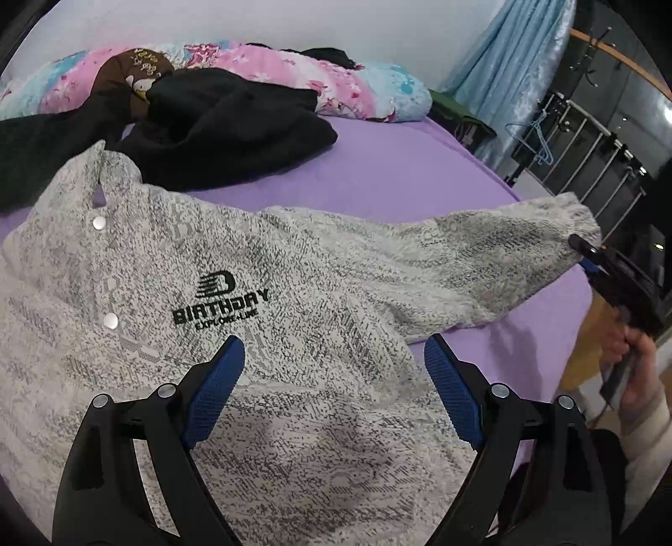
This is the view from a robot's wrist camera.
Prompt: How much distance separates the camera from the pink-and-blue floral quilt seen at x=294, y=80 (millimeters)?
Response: 669 millimeters

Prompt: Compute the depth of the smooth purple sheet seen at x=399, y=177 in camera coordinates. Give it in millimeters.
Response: 614 millimeters

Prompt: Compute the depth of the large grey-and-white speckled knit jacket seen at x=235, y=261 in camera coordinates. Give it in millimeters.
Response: 263 millimeters

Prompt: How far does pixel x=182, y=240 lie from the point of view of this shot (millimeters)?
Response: 241 millimeters

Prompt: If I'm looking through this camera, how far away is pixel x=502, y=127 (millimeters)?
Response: 1041 millimeters

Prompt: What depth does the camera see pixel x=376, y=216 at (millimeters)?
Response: 471 millimeters

